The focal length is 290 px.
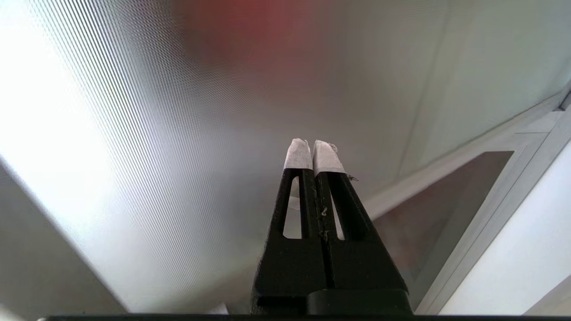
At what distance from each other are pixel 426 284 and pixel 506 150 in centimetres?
45.8

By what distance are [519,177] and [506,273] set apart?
224 mm

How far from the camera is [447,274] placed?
0.724 meters

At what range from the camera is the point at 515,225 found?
1.821 ft

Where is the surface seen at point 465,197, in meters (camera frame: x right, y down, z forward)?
(0.333, 0.068, 0.531)

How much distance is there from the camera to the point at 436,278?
29.04 inches

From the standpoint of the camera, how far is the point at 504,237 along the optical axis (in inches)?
22.99

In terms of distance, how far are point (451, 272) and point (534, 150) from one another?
1.291ft

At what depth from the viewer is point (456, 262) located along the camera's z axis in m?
0.686

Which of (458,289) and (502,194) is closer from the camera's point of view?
(502,194)

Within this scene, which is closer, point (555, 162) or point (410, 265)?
point (555, 162)

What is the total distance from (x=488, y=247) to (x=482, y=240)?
35mm

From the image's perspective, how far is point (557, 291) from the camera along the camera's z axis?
1.553 ft

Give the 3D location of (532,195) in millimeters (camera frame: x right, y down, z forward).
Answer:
(443, 62, 510)

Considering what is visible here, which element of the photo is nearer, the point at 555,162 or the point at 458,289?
the point at 555,162

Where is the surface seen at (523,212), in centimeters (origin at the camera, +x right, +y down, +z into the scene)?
(44.6, 9.8, 53.6)

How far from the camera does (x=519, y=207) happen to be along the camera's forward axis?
54.0 cm

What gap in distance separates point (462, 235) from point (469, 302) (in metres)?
0.223

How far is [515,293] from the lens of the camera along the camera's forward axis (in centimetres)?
56.0

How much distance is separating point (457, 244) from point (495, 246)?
0.243ft

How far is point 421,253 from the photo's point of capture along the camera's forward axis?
658 mm
